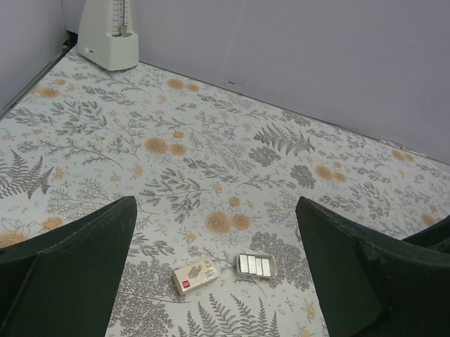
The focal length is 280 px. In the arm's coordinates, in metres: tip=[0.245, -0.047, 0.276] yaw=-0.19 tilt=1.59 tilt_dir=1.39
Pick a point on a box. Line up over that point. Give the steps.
Box: pixel (197, 274)
Where the gripper would land: (150, 315)
Offset right in the image ≈ 0.050 m
Offset up in the image ≈ 0.050 m
Image right, in the arm's axes = (cos(yaw), sin(yaw)) = (cos(-0.19), sin(-0.19)) = (0.982, -0.189)
Image up, in the arm's axes = (-sin(yaw), cos(yaw)) = (0.189, 0.982)
Move = offset right * image right + offset up * image up = 0.050 * (0.982, -0.189) + 0.050 * (0.189, 0.982) = (0.059, 0.040) m
New position = tip + move = (0.245, -0.047) + (0.059, 0.040) = (0.304, -0.007) m
Length of the move = sqrt(0.059^2 + 0.040^2) = 0.071 m
Lined up already (within 0.02 m)? 0.071 >= 0.02, so no
